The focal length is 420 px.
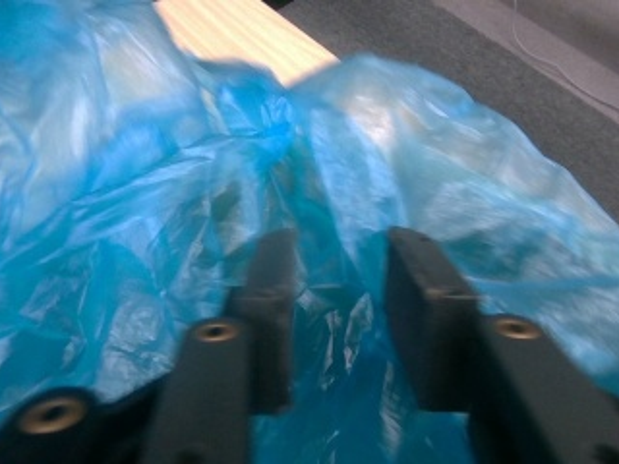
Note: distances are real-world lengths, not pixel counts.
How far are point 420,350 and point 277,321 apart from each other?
0.03 m

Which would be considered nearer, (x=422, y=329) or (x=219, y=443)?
(x=219, y=443)

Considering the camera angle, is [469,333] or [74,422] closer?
[74,422]

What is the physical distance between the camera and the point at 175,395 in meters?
0.05

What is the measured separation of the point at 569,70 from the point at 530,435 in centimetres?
163.7

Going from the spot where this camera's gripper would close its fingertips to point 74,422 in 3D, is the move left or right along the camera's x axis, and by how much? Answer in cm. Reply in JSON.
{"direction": "left", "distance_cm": 3.8}

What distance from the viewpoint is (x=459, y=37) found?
4.539 feet

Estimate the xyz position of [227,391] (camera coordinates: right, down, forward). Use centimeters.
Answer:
(-1.1, 2.1, 5.5)

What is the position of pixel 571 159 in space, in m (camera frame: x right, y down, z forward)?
(0.745, -0.206, 1.205)

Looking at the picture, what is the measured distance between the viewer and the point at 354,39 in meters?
1.34

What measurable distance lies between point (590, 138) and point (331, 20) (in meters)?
0.87

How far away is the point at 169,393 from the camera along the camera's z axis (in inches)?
2.15

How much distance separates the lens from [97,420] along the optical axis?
5.6cm

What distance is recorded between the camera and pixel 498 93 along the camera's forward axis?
129.1cm

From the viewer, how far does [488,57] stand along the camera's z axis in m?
1.36

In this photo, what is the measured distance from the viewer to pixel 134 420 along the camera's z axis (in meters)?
0.06

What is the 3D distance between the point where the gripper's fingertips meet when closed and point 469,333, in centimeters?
4.4

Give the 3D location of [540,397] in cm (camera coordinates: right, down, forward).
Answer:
(3.0, 2.2, 5.6)

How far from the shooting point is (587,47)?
142.2 cm

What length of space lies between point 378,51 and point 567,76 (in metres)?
0.61

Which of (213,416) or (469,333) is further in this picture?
(469,333)

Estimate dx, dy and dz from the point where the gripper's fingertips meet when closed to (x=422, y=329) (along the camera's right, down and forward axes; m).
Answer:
(0.015, 0.010, -0.034)

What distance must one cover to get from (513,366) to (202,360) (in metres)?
0.05
